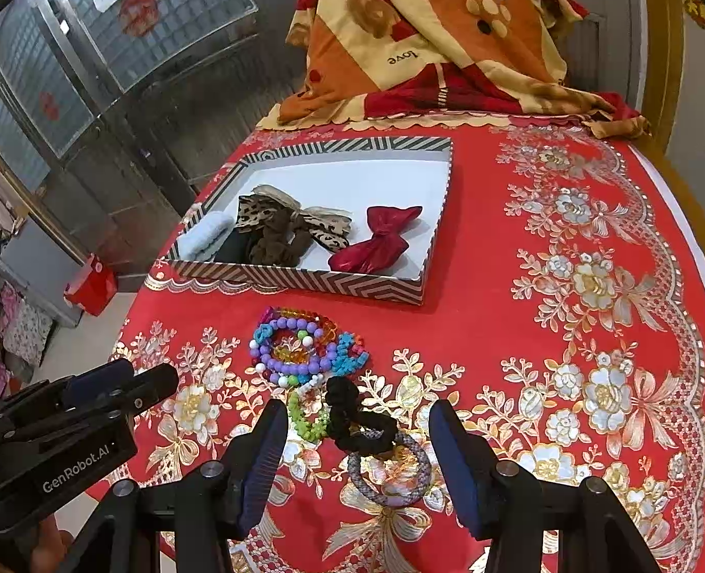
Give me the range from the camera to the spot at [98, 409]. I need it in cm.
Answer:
About 9.4 centimetres from the camera.
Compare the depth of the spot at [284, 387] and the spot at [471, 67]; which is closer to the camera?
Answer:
Going with the spot at [284, 387].
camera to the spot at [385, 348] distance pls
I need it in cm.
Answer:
Roughly 25.2 centimetres from the viewpoint.
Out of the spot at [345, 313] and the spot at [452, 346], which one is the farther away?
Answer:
The spot at [345, 313] sits farther back.
